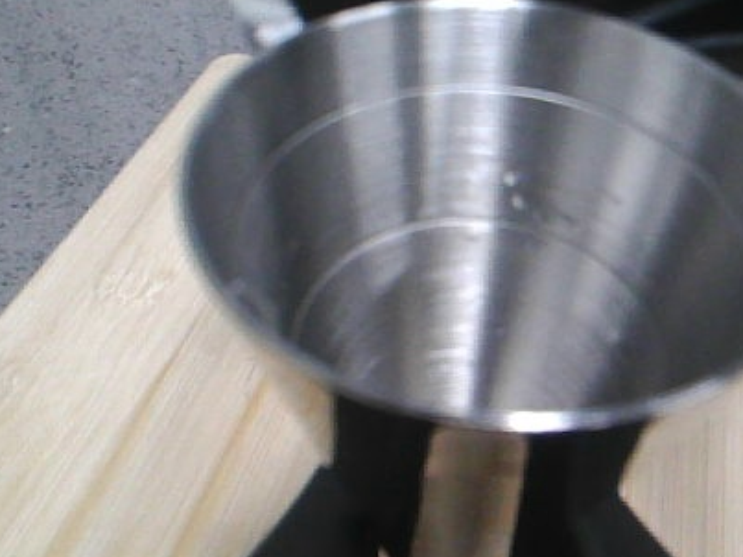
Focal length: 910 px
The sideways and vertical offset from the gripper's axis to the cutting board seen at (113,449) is 0.075 m left and 0.043 m down.
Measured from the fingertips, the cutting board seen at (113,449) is 0.115 m away.
